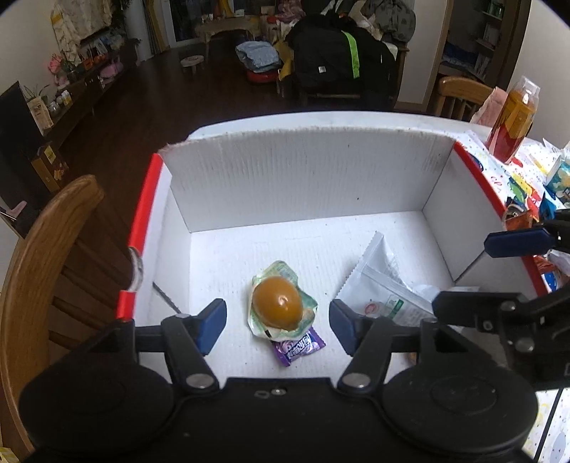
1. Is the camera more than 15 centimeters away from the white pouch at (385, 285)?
yes
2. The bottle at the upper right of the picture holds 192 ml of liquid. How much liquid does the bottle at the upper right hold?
It holds 192 ml of liquid.
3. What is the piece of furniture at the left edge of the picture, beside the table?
It is a wooden chair with a curved back.
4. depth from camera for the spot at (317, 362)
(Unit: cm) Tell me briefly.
20.3 centimeters, roughly.
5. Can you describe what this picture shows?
A black gripper is held over an open white box containing a few small items, on a cluttered table in a room with wooden chairs and a dark floor.
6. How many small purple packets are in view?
There is one small purple packet.
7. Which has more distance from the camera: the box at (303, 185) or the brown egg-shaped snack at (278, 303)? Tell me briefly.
The box is the more distant one.
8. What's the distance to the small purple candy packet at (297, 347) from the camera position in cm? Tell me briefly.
Somewhere near 20.1 centimeters.
